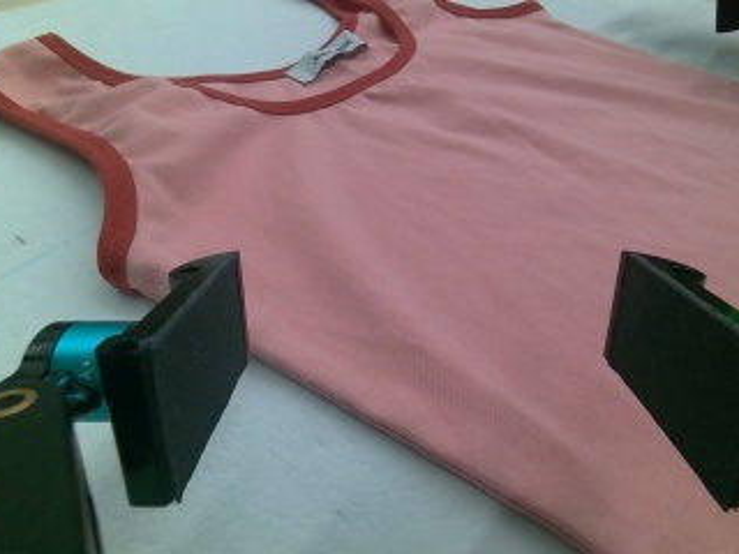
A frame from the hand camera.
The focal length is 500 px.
From this vantage point, how far off is pixel (631, 324) (cm)? Answer: I'd say 10 cm.
How long would a straight line from the small grey label near (322, 58) to pixel (573, 372) be (cm)? Answer: I'd say 22 cm.
Measure how much further back the small grey label near (322, 58) is relative to pixel (516, 393). Answer in cm. Answer: Estimated 14 cm.
Is pixel (573, 372) or is pixel (460, 107) the farther one from the camera? Answer: Pixel (460, 107) lies farther out.
